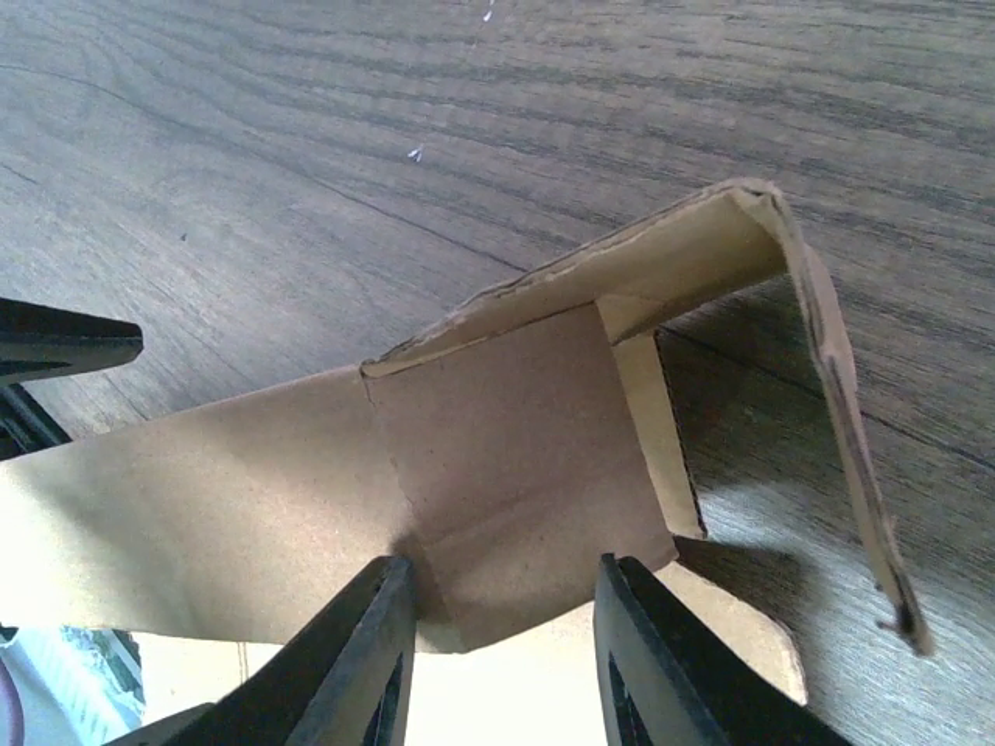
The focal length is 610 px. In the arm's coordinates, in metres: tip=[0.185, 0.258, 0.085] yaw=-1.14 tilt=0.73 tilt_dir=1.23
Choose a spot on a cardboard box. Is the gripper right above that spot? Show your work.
Cardboard box: pixel (502, 451)
Where the gripper would land: (504, 591)
Gap right in the image ≈ 0.002 m
Gap up in the image ≈ 0.022 m
Image right, in the arm's axes = (cos(yaw), sin(yaw)) = (cos(-1.14), sin(-1.14)) = (0.418, -0.909)
Image up, in the arm's axes = (-sin(yaw), cos(yaw)) = (0.909, 0.418)
Move = gap right × image right + gap up × image up = 0.002 × (0.418, -0.909) + 0.022 × (0.909, 0.418) = (0.021, 0.007) m
Goal = tip + move = (0.185, 0.258) + (0.021, 0.007) = (0.206, 0.265) m
Length of the move = √(0.021² + 0.007²) = 0.022 m
Lined up (within 0.02 m)? 0.022 ≥ 0.02, so no
